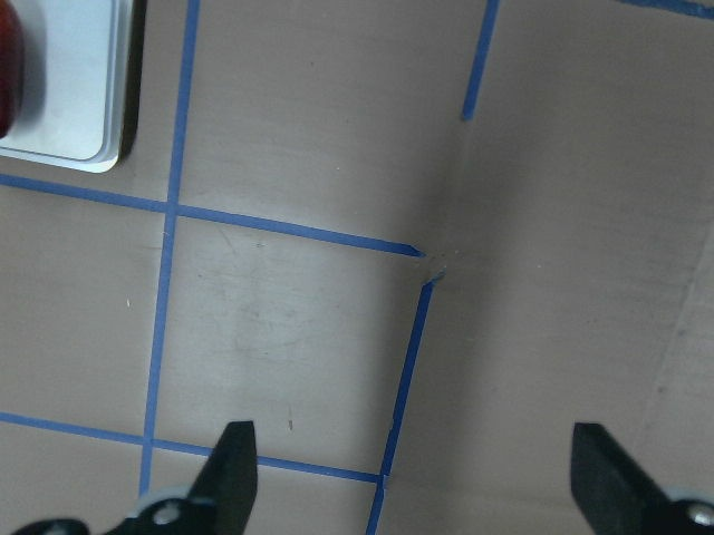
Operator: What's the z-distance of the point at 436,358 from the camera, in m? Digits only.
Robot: 0.493
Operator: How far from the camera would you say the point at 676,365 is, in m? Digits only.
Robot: 0.500
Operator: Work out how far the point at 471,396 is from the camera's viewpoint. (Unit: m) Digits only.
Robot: 0.503
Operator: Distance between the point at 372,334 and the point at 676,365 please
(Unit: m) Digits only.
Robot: 0.295
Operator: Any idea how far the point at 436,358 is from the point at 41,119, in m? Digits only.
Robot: 0.388
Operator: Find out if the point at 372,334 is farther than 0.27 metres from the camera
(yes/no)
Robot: Yes.
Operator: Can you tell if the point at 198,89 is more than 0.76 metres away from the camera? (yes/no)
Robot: No.
